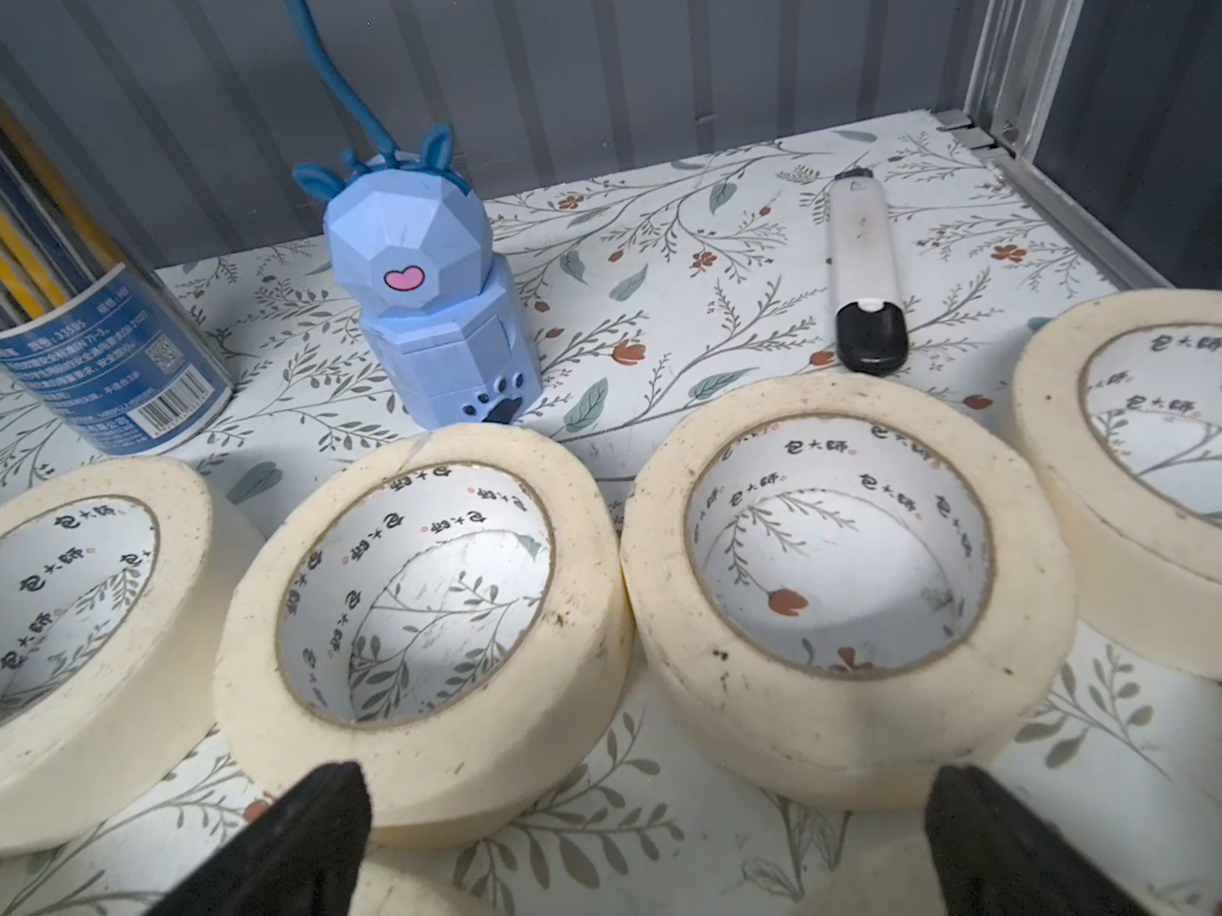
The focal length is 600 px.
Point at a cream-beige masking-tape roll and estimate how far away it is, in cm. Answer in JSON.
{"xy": [843, 556], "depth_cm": 20.2}
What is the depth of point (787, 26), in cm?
40.2
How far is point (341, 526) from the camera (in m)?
0.194
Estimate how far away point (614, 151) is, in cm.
43.2
